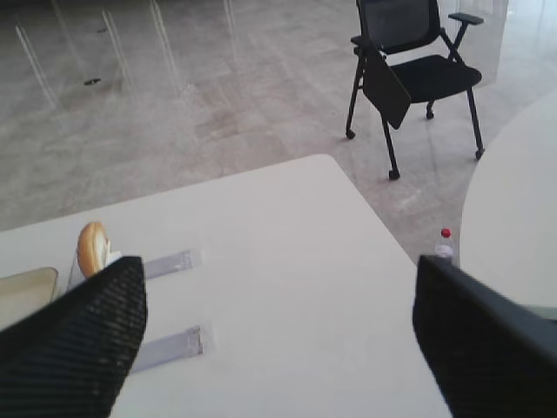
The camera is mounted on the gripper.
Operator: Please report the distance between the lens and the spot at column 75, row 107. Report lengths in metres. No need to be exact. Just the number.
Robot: 3.8
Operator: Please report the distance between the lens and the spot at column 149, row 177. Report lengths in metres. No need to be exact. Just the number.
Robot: 2.6
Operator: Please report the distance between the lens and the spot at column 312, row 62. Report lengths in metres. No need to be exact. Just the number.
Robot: 4.0
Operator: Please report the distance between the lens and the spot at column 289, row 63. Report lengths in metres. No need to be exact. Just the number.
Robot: 4.0
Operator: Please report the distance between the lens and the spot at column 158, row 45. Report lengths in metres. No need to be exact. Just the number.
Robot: 4.9
